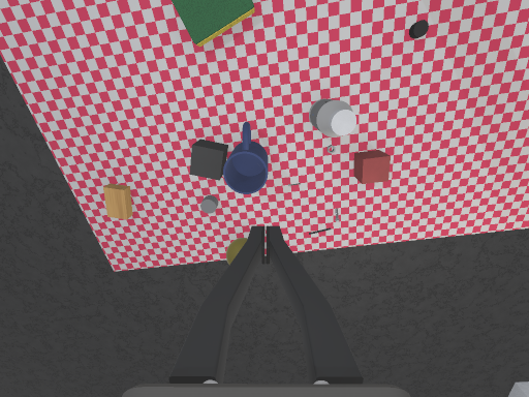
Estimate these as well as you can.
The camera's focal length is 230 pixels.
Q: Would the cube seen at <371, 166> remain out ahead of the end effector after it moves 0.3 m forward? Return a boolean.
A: False
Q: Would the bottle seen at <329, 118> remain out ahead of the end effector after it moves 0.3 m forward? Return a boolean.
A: False
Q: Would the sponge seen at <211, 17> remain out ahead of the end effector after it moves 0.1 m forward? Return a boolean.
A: True
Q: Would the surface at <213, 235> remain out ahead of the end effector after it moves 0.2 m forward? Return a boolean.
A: True
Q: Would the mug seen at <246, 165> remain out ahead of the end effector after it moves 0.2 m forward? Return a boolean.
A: True
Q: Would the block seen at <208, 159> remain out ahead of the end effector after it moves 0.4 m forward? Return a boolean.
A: False
